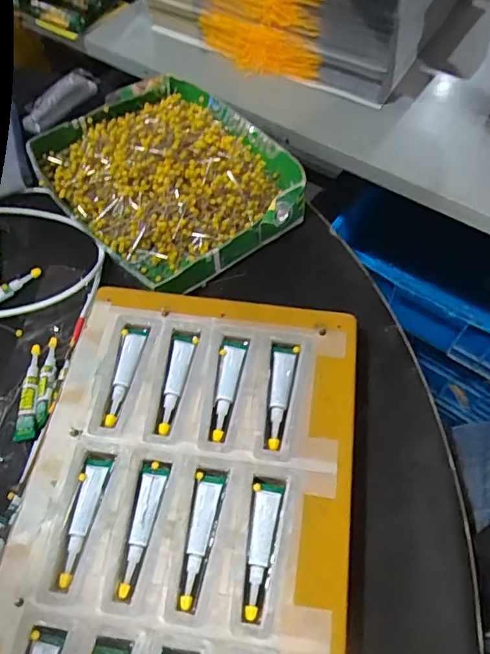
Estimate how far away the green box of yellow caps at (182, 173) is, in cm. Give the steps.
Edge pixels: (94, 238), (264, 132)
Physical size ≈ 21.3 cm
Size in the image = sqrt((264 - 94)^2 + (238 - 132)^2) = 200 px
Focal length ≈ 520 px
Depth = focal length * physical size / size in the image = 520 * 21.3 / 200 = 55.4 cm
